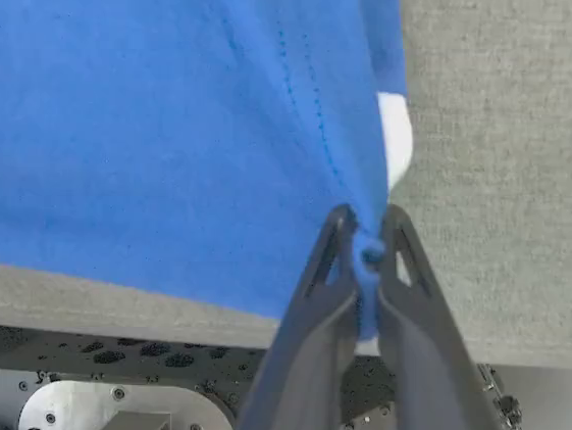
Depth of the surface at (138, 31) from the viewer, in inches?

Roughly 5.0in from the viewpoint.

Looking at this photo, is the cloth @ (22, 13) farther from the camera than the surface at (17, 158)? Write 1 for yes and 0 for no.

0

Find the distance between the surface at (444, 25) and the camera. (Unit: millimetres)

Close to 112mm.

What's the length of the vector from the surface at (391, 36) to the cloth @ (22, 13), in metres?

I'd say 0.094m.

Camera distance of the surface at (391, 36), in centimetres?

11.1cm.

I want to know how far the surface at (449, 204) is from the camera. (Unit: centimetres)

Its depth is about 12.6cm.

